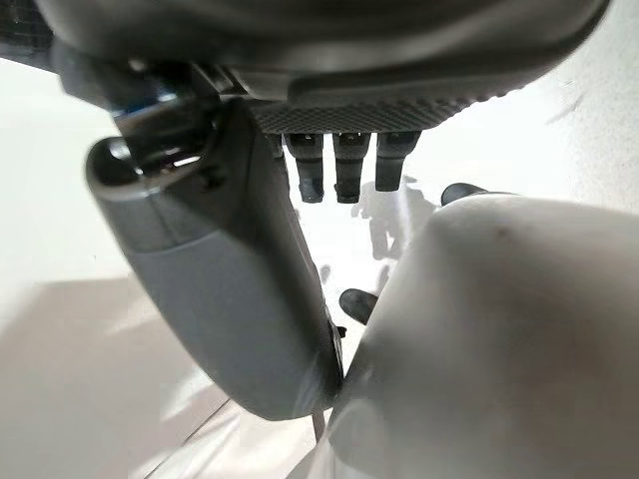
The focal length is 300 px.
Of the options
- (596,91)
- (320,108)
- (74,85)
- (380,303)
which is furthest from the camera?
(596,91)

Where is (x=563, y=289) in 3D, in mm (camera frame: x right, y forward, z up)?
(73, 90, -13)

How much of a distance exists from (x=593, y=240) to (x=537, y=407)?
6.9 cm

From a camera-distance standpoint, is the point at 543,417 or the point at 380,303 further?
the point at 380,303

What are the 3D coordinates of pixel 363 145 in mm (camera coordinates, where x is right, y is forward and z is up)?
(22, 149, 50)

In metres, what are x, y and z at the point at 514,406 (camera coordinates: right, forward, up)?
(0.042, 0.066, -0.035)

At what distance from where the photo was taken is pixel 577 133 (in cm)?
53.2

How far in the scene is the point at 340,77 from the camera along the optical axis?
0.06 meters

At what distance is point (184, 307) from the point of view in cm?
6.1

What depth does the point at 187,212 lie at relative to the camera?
1.98 inches

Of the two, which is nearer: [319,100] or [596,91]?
[319,100]

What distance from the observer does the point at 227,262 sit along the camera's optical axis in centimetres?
5.6

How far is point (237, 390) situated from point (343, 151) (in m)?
0.12

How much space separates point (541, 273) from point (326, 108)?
8.5 cm

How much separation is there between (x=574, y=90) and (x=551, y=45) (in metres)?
0.65

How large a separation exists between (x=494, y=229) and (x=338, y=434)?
0.10 m

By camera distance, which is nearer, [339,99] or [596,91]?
[339,99]

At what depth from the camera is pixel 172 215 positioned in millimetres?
50

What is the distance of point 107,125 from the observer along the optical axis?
0.35m

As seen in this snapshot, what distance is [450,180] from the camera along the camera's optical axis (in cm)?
59.5

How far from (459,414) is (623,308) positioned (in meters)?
0.06

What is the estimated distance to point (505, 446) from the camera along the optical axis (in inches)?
2.39

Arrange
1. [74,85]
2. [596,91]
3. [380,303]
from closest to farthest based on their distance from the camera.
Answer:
[74,85]
[380,303]
[596,91]
